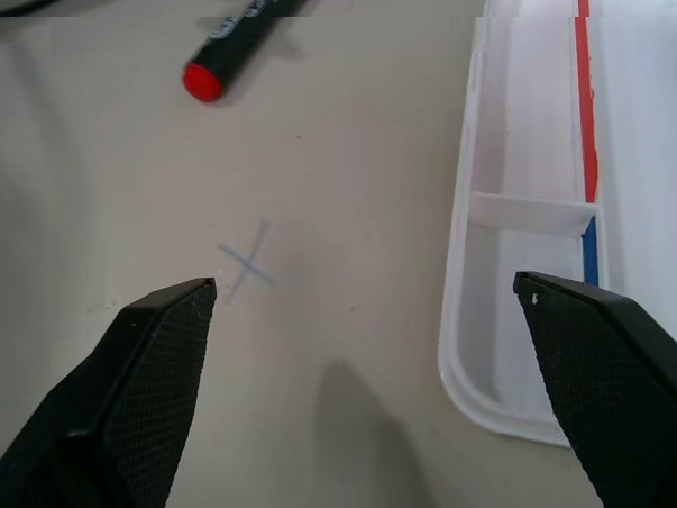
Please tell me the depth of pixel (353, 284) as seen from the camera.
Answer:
142 millimetres.
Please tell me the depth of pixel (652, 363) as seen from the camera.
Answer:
62 millimetres.
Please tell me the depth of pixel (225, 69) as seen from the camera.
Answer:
194 millimetres.
